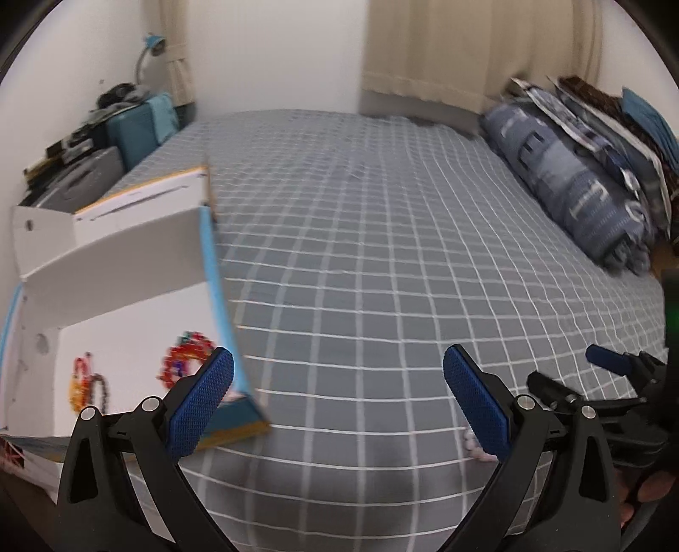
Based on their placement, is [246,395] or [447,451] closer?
[246,395]

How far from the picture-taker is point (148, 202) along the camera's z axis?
41.1 cm

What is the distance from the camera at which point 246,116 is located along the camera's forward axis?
967 mm

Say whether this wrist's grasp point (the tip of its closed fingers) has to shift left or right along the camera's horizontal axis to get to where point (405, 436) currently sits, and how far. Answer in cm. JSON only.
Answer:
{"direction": "right", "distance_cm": 6.6}

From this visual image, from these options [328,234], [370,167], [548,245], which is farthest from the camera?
[370,167]

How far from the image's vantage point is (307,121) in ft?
3.066

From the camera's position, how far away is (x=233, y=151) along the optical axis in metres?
0.776

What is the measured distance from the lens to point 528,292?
1.193 ft

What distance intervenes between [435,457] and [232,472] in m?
0.193

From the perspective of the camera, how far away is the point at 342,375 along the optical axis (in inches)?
10.42

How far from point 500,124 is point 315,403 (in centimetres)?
118.2

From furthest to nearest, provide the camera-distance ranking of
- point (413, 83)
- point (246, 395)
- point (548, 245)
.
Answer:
point (413, 83), point (548, 245), point (246, 395)

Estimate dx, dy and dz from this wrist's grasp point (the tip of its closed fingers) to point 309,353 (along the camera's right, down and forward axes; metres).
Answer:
(-0.031, 0.049, 0.151)

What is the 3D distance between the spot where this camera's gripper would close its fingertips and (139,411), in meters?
0.097

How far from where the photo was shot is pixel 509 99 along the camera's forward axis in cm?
77.3

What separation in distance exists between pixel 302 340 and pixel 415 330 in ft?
0.452

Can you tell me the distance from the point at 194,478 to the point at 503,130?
1.301 meters

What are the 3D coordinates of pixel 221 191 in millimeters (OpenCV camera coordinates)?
(-281, -211, 565)

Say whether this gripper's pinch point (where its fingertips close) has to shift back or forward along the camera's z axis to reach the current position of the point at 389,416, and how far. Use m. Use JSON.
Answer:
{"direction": "forward", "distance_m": 0.101}

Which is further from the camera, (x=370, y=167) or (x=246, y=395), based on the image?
(x=370, y=167)

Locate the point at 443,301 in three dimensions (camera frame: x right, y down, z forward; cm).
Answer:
(14.7, 3.2, 34.2)

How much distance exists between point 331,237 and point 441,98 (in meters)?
0.888

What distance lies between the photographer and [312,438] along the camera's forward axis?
0.213 meters

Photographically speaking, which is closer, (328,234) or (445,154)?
(328,234)

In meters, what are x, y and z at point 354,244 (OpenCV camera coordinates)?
(0.028, -0.056, 0.427)

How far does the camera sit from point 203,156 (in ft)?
2.462

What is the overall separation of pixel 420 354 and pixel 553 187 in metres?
0.740
